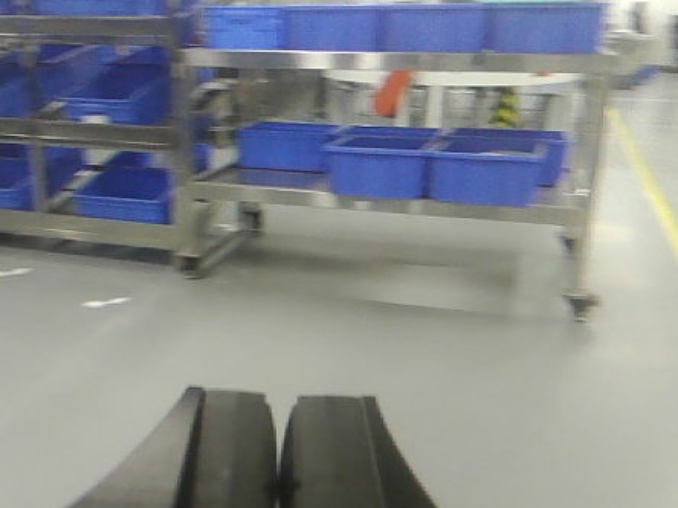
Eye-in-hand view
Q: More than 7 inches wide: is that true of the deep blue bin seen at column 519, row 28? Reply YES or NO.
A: NO.
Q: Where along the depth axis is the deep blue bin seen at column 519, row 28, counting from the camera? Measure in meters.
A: 2.371
